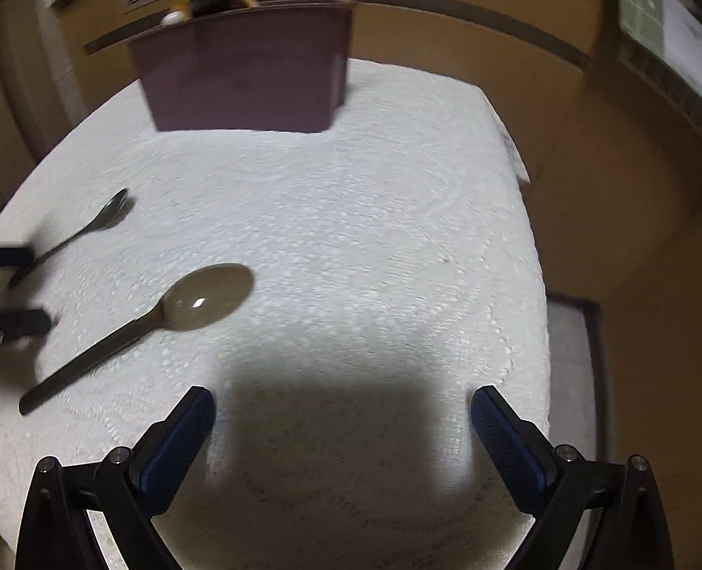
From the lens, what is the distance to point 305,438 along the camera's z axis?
4.10 inches

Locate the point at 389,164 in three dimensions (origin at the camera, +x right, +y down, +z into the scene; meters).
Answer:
(0.027, -0.083, 0.197)

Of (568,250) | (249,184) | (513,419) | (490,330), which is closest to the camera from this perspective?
(513,419)

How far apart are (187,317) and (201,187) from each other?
9.8 cm

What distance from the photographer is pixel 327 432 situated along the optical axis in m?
0.106

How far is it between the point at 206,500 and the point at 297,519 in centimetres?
3.6

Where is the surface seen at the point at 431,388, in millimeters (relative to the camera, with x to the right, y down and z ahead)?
(34, 42, 118)

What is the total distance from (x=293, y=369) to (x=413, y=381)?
0.049 m

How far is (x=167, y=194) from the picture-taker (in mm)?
174

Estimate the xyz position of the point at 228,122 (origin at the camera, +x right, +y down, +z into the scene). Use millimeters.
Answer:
(-100, -136, 213)

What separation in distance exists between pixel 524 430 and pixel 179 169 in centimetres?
24.9

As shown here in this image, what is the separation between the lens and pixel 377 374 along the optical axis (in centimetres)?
12.0

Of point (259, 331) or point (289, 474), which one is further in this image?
point (259, 331)

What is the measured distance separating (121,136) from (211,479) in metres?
0.329

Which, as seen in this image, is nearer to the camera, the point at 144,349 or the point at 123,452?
the point at 123,452

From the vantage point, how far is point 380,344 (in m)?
0.128

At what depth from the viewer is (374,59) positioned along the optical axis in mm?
345

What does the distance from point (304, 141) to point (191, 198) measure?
3.65 inches

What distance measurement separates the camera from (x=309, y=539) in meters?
0.082

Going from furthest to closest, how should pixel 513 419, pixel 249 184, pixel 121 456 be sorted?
1. pixel 249 184
2. pixel 513 419
3. pixel 121 456

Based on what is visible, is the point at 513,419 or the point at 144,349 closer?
the point at 513,419

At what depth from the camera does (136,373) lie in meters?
0.110

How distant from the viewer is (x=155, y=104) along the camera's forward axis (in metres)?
0.198
